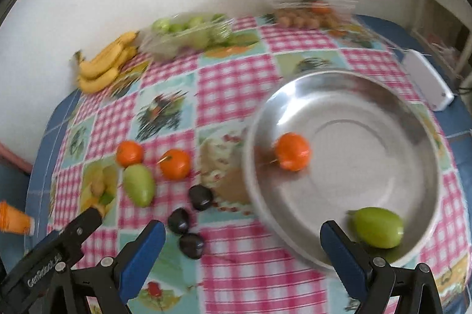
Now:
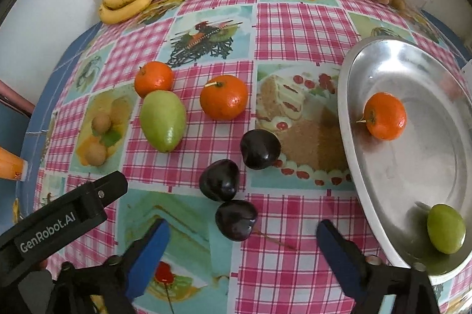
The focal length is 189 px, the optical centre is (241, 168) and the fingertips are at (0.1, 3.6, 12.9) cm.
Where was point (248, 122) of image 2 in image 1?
[193, 179]
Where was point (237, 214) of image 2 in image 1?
[191, 242]
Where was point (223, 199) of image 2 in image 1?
[182, 233]
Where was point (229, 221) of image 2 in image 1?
[186, 247]
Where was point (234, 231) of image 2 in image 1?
[190, 253]
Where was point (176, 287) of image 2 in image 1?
[164, 299]
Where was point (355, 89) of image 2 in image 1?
[267, 135]
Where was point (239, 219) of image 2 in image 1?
[193, 245]
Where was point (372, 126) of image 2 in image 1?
[281, 163]
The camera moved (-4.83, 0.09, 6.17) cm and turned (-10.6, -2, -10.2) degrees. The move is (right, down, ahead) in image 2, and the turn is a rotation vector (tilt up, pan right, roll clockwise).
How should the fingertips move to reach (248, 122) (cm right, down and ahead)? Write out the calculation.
Same point in image 1: (193, 179)
Lens distortion: small
With the camera's turn undone = (193, 179) rotated by (10.6, 2, 10.2) degrees = (201, 136)
Parallax in x = 201 - 248 = -47 px
Pixels from centre = 201 - 241 = -40 px
Depth = (focal length * move right - pixels from centre * move ahead) / parallax = (189 * (-4.83) - (-40) * 6.17) / (-47) = (-912.87 - (-246.8)) / (-47) = -666.07 / (-47) = 14.2 cm
Right of the camera ~ 0.6 cm
Down from the camera ~ -3.6 cm
From the fingertips = (right, down, depth) - fingertips = (0.6, -3.6, 14.2) - (0.1, 3.6, 12.9) = (0.5, -7.2, 1.3) cm
Is that point where the fingertips would close? no
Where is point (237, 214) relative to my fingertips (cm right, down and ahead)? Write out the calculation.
Same point in image 1: (191, 242)
Lens distortion: too large to triangulate
Depth by eye ~ 11.2 cm
Right of the camera = (x - centre x) * depth / focal length = (237 - 241) * 11.2 / 189 = -0.2 cm
Down from the camera = (y - centre y) * depth / focal length = (214 - 168) * 11.2 / 189 = 2.7 cm
From the fingertips = (right, down, depth) - fingertips = (-0.2, 2.7, 11.2) - (0.1, 3.6, 12.9) = (-0.3, -0.9, -1.7) cm
Is that point where the fingertips would close? maybe
